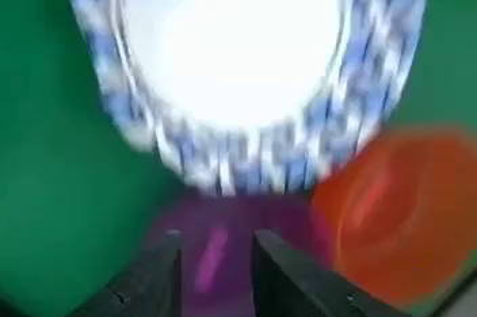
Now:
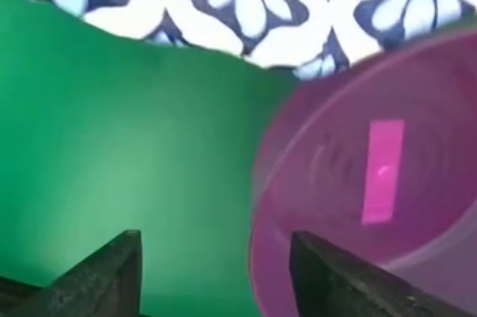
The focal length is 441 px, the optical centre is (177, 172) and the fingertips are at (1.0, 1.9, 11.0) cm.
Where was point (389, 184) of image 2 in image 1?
[212, 266]
